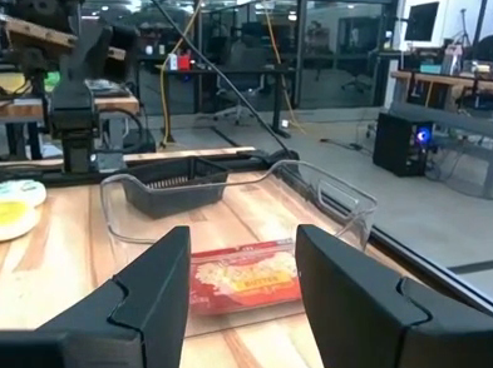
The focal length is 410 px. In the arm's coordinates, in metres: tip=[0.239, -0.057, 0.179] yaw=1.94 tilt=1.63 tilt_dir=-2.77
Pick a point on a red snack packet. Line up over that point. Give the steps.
Red snack packet: pixel (245, 279)
Spot straight below the gripper: below the picture
Error right in the picture ≈ 0.015 m
Error up in the picture ≈ 0.261 m
Picture right, in the arm's axes = (cos(yaw), sin(yaw)) = (cos(1.94), sin(1.94)) = (-0.361, 0.933)
Picture up, in the arm's axes = (-sin(yaw), cos(yaw)) = (-0.933, -0.361)
Move = error right × picture right + error up × picture up = 0.015 × (-0.361, 0.933) + 0.261 × (-0.933, -0.361) = (-0.249, -0.080) m
New position = tip + move = (0.239, -0.057) + (-0.249, -0.080) = (-0.010, -0.137) m
Length of the move = √((-0.249)² + (-0.080)²) = 0.262 m
Already lined up (within 0.02 m)? 0.262 ≥ 0.02, so no
